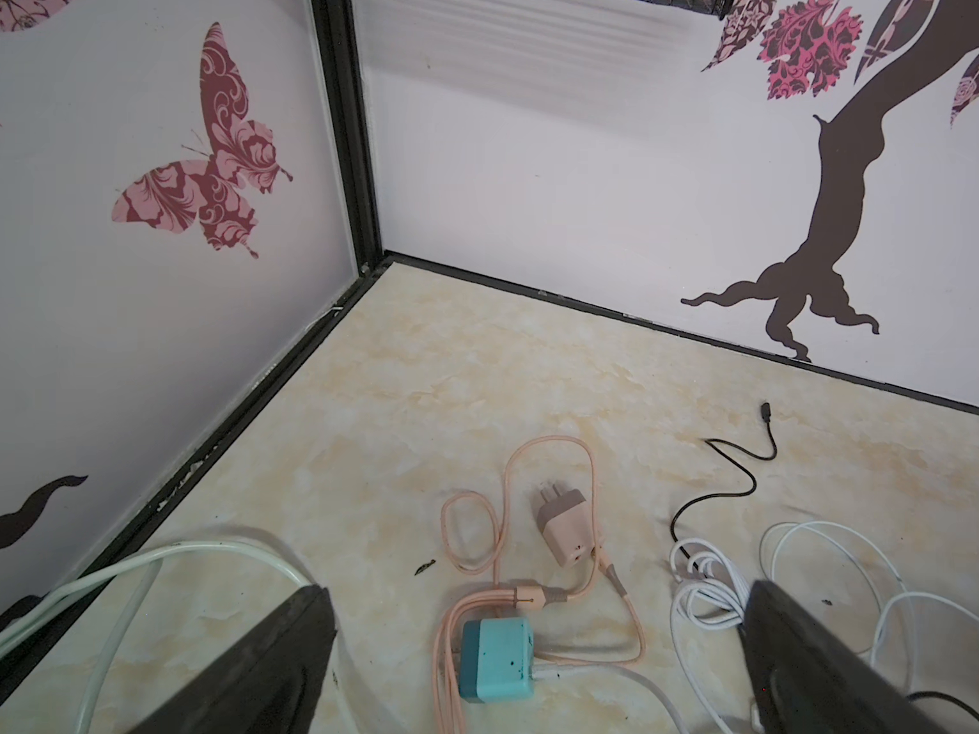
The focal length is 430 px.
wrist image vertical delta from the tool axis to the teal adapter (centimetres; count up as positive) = -19
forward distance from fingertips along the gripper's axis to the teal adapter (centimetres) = 12
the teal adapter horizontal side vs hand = left
